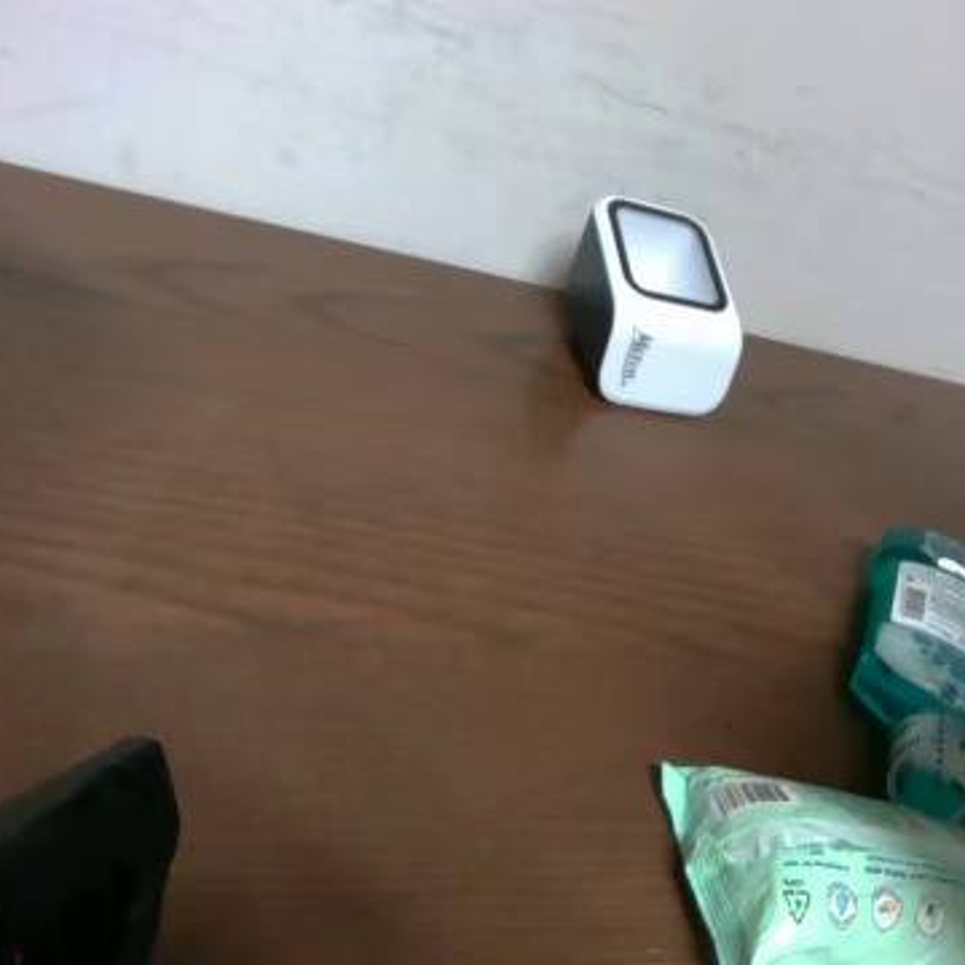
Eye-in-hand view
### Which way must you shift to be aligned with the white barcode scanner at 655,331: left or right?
right

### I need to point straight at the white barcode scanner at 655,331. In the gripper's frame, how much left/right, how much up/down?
3.7 cm to the right and 6.6 cm down

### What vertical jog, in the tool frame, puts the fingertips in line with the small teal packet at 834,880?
15.0 cm down

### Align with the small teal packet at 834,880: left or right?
right

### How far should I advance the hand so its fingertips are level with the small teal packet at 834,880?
11.1 cm

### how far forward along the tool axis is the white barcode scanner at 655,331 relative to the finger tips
40.7 cm

